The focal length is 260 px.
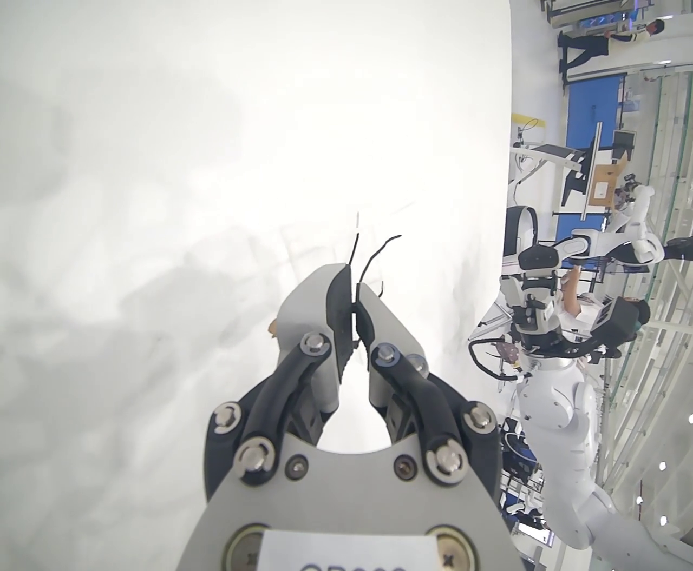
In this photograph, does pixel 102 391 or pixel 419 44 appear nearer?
pixel 102 391

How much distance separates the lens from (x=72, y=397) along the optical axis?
0.103 m

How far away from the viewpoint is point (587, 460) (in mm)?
389

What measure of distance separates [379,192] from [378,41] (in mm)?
119

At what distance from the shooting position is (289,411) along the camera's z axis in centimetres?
7.1

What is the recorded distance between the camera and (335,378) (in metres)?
0.091

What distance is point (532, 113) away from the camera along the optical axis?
297.0cm

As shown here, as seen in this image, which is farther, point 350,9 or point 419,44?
point 419,44

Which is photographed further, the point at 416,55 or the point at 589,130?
the point at 589,130

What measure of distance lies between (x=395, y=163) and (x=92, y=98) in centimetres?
21.4

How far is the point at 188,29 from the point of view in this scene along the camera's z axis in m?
0.111

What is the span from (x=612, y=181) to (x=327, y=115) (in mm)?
2509

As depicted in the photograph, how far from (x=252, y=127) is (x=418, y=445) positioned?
0.168m

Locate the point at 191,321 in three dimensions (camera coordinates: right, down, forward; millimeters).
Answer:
(-87, 20, 137)

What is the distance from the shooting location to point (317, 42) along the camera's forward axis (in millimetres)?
161

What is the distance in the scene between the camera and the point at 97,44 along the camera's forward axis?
89 millimetres

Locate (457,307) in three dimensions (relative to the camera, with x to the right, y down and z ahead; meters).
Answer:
(0.173, 0.036, 0.427)
